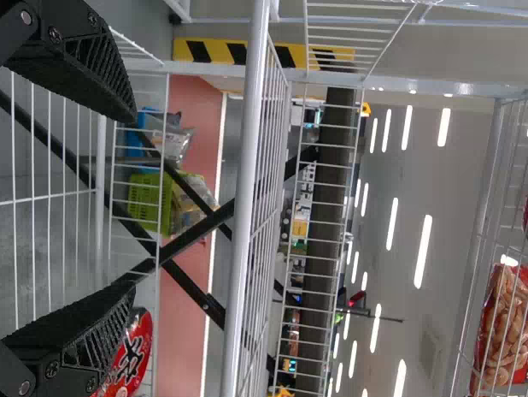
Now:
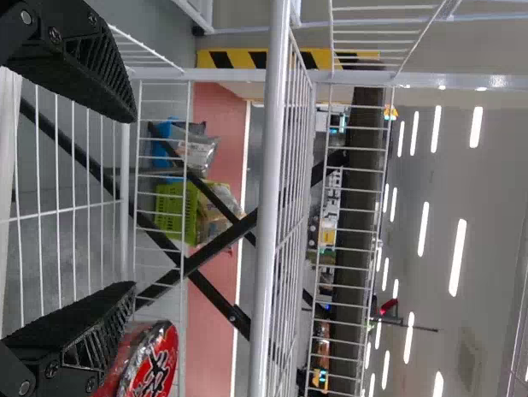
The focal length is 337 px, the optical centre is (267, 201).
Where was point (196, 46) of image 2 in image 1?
[172, 34]
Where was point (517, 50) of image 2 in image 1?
[480, 56]
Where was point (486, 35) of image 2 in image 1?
[453, 40]
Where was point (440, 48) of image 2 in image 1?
[411, 50]
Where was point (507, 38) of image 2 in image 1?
[472, 44]
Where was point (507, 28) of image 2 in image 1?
[473, 35]
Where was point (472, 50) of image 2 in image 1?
[441, 54]
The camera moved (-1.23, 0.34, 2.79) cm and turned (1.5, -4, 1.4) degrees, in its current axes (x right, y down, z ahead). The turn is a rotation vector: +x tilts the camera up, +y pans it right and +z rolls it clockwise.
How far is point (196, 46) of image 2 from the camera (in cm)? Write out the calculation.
Same point in image 1: (172, 34)
Lens distortion: small
Without the rotation = (172, 34) rotated by (-1.5, 4, -1.4) degrees = (194, 50)
Shift in y = 50 - 46 = 4 px, too small to triangulate
Depth ≈ 154.7 cm
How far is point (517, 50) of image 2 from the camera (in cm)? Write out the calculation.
Same point in image 1: (480, 56)
Lens distortion: small
Without the rotation = (480, 56) rotated by (-1.5, 4, -1.4) degrees = (508, 54)
Shift in x = 508 - 517 = -9 px, too small to triangulate
Depth ≈ 124.7 cm
